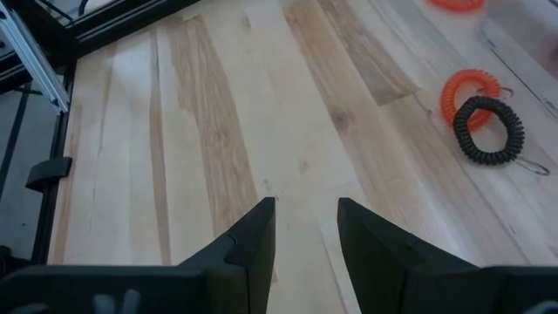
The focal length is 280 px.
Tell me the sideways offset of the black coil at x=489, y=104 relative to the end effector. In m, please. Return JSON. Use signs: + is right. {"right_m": 0.150}
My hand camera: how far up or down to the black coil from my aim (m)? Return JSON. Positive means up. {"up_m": 0.019}
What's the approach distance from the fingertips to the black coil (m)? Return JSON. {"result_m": 0.120}
